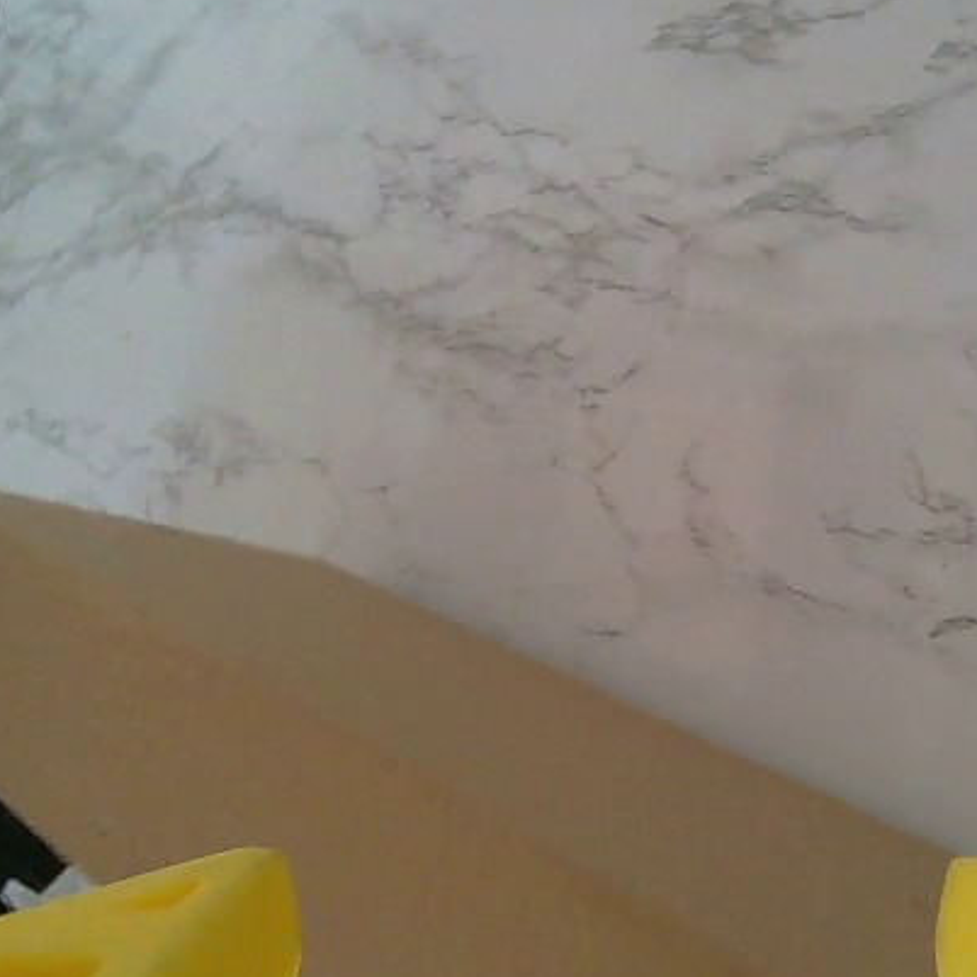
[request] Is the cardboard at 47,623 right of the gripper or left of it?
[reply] left
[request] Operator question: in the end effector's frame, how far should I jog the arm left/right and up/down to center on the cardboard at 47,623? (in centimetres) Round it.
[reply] 14 centimetres left, then 4 centimetres down
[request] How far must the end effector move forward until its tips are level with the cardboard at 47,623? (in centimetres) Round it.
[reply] 13 centimetres
